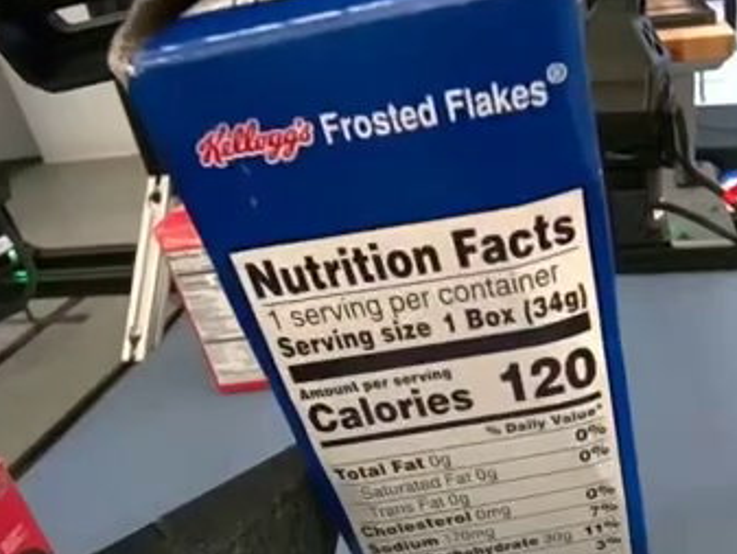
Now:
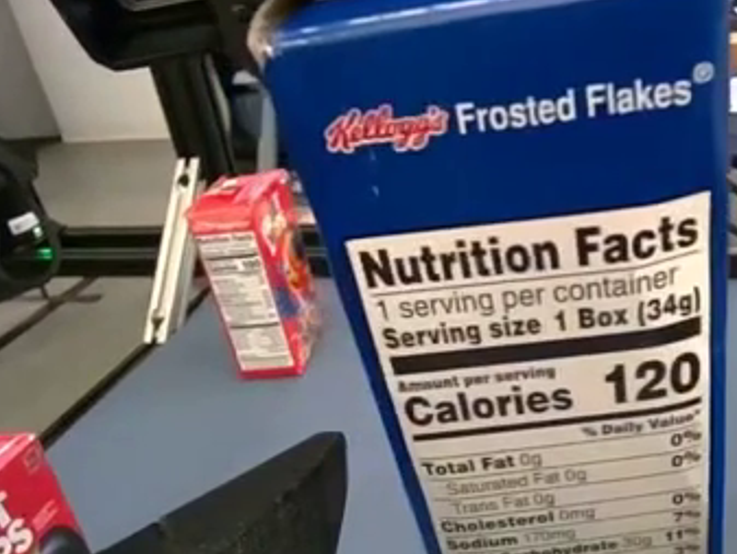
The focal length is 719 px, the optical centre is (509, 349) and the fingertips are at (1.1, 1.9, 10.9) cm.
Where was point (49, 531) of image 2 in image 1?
out of view
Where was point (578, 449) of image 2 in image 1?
[485, 448]
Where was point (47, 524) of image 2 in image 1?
[16, 548]
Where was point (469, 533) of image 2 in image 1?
[389, 536]
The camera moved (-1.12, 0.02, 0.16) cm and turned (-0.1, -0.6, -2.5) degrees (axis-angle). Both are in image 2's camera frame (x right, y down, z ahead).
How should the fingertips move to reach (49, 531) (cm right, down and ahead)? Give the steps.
In image 1: out of view, so can't triangulate
Depth: about 24.9 cm
Right of the camera: about -16.2 cm
Down from the camera: about 6.4 cm
From the fingertips = (right, down, depth) - fingertips = (-16.2, 6.4, 24.9) - (1.1, 1.9, 10.9) = (-17.3, 4.5, 14.0) cm
Would the fingertips close on that exact spot? no
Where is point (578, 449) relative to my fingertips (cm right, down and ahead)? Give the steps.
In image 1: (485, 448)
Lens distortion: small
With the camera's turn undone = (485, 448) rotated by (0.1, 0.6, 2.5) degrees = (488, 446)
Shift in x = 488 - 578 = -90 px
Pixels from centre = 488 - 509 = -21 px
Depth = (focal length * move right - pixels from centre * move ahead) / shift = (719 * (-1.12) - (-21) * 0.16) / (-90) = (-805.28 - (-3.36)) / (-90) = -801.92 / (-90) = 8.9 cm
Right of the camera = (x - centre x) * depth / focal length = (578 - 509) * 8.9 / 719 = 0.9 cm
Down from the camera = (y - centre y) * depth / focal length = (449 - 349) * 8.9 / 719 = 1.2 cm
From the fingertips = (right, down, depth) - fingertips = (0.9, 1.2, 8.9) - (1.1, 1.9, 10.9) = (-0.2, -0.7, -2.0) cm
Would the fingertips close on that exact spot? maybe
